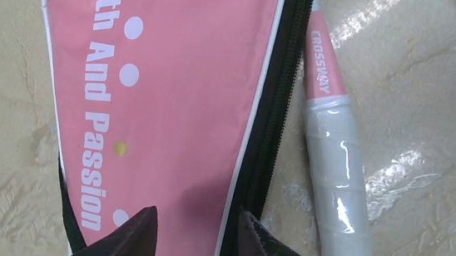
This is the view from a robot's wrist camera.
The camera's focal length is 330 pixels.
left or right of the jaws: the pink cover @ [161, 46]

left

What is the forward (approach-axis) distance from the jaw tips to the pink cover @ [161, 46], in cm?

around 7.1 centimeters

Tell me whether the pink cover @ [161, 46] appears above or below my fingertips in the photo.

above

